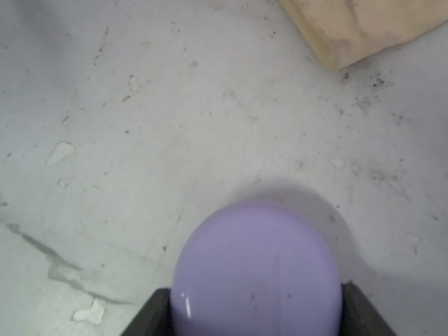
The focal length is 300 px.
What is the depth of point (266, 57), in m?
0.127
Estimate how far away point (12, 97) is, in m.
0.127
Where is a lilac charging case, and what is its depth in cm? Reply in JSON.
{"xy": [256, 291], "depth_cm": 8.3}
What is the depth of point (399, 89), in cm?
12.0
